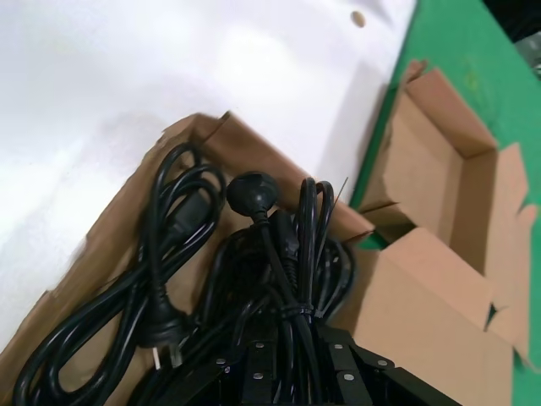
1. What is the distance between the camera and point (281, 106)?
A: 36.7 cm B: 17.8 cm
A: 36.7 cm
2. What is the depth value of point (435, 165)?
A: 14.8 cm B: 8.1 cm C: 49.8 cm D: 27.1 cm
C: 49.8 cm
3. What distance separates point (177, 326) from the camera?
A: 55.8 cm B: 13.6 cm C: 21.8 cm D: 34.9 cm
C: 21.8 cm
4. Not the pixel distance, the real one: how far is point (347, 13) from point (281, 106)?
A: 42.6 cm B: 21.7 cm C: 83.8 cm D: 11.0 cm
B: 21.7 cm
